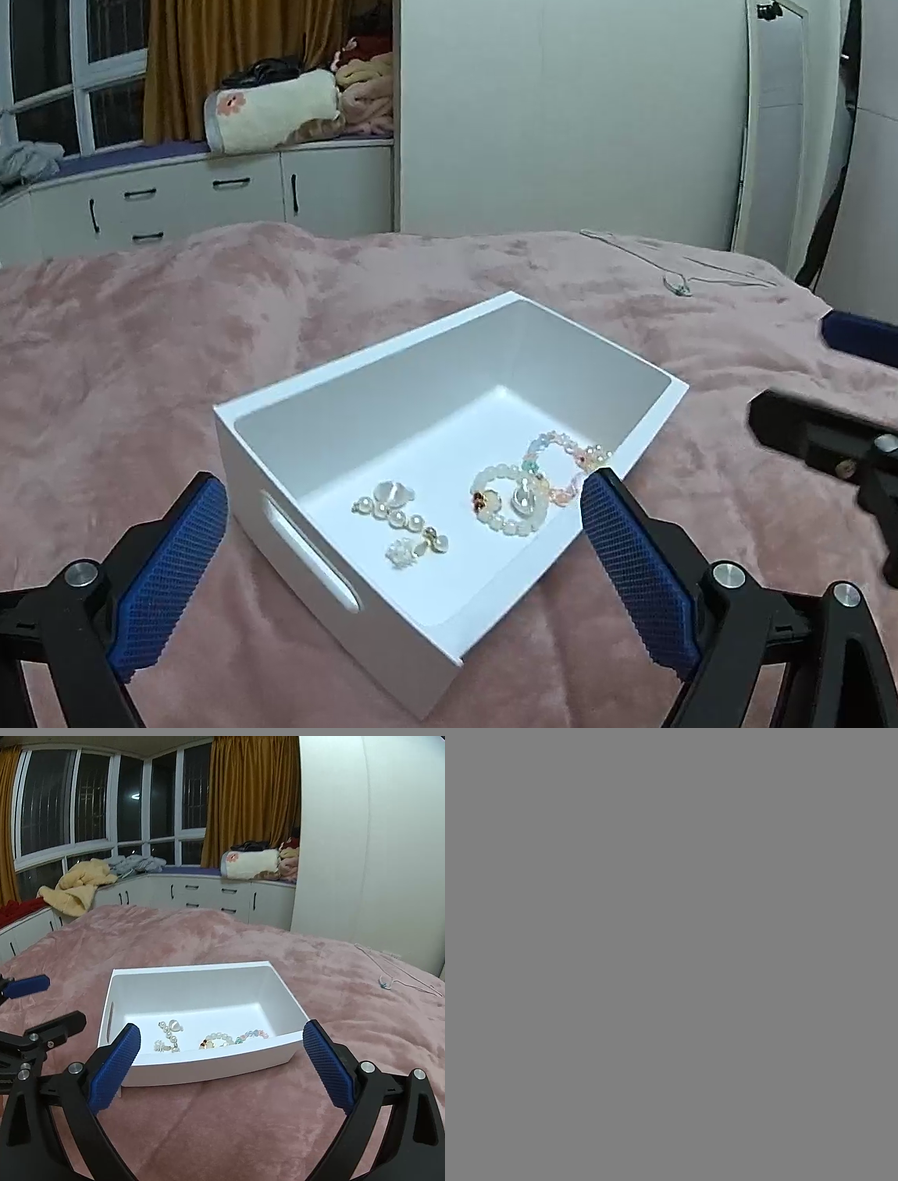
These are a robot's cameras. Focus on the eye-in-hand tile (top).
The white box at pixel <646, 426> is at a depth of 298 mm.
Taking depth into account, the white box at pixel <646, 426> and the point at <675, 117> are 1403 mm apart.
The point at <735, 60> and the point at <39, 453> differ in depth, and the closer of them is the point at <39, 453>.
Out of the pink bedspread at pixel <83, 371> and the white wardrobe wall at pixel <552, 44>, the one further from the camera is the white wardrobe wall.
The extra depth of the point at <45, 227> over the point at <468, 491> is 949 mm.
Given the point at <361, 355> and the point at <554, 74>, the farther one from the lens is the point at <554, 74>.
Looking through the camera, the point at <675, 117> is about 1264 mm away.
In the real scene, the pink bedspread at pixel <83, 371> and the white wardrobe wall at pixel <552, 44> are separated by 1302 mm, point to point.
